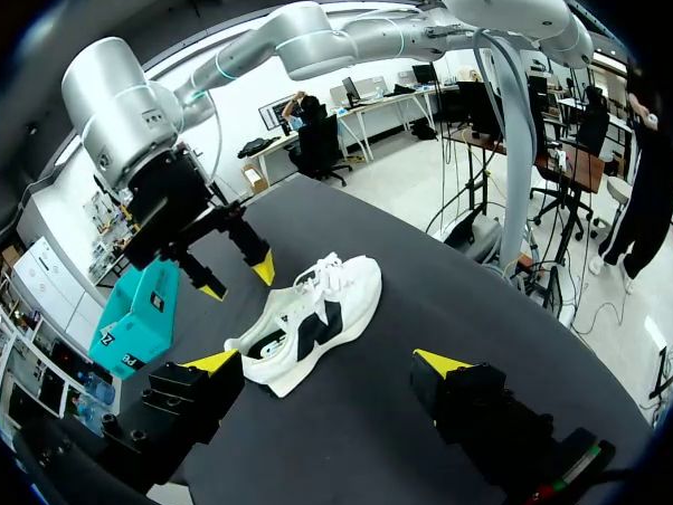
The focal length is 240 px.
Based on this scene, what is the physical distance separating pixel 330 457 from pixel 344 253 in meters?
0.412

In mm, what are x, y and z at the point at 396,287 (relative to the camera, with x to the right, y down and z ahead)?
(108, 63, 413)

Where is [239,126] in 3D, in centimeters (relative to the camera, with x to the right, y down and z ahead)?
(-126.1, -169.3, 263.5)

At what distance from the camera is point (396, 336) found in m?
0.341

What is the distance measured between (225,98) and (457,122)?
370.6 cm

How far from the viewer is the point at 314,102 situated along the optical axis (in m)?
1.943

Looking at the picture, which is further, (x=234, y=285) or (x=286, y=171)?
(x=286, y=171)

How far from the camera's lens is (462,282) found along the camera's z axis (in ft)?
1.213

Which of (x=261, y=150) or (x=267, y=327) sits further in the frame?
(x=261, y=150)

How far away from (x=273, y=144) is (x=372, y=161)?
1321mm

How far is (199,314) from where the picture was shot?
550 mm

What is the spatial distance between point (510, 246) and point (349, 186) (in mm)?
2110

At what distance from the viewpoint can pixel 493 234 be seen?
98.8cm

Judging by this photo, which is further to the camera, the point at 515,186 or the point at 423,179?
the point at 423,179

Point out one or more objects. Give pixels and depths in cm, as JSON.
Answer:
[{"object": "sneaker", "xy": [309, 320], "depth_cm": 32.4}, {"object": "teal box", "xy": [141, 315], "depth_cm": 43.5}]

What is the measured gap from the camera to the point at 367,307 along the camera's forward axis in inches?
14.45

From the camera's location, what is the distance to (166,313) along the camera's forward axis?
553 millimetres

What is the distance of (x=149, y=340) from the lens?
446 millimetres
